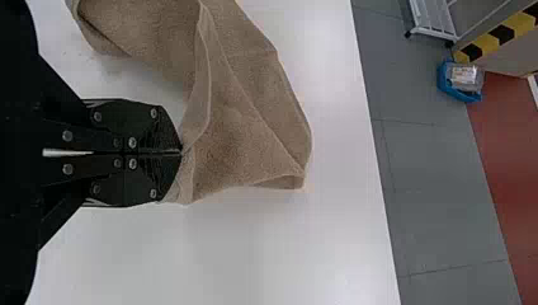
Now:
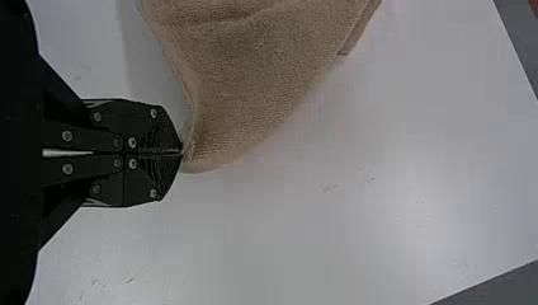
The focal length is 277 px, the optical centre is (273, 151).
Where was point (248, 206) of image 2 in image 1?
out of view
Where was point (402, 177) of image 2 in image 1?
out of view
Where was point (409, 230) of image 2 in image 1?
out of view
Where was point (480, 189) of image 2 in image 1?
out of view
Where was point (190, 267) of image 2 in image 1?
out of view
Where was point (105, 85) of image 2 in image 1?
out of view
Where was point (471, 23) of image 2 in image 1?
[357, 206]
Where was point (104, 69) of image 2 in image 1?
out of view
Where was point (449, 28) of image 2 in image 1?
[336, 209]
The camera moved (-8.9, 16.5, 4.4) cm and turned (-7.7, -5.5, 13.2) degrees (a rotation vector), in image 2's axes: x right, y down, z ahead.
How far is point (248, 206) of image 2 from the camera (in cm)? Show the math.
In image 1: out of view, so can't triangulate
Depth by eye ~ 26.4 cm
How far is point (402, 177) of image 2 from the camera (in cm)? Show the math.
In image 1: out of view, so can't triangulate
Depth by eye ~ 30.0 cm
